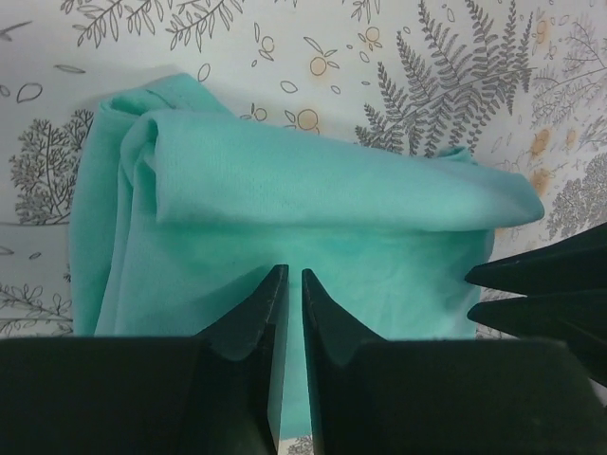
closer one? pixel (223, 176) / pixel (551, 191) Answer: pixel (223, 176)
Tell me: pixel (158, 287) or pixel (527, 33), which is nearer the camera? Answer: pixel (158, 287)
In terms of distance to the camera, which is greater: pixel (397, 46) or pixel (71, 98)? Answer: pixel (397, 46)
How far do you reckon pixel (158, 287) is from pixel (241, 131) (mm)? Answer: approximately 62 mm
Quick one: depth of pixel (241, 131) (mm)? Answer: approximately 116 mm
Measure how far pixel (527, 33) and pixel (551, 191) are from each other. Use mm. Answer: approximately 146 mm
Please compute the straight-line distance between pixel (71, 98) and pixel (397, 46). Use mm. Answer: approximately 150 mm
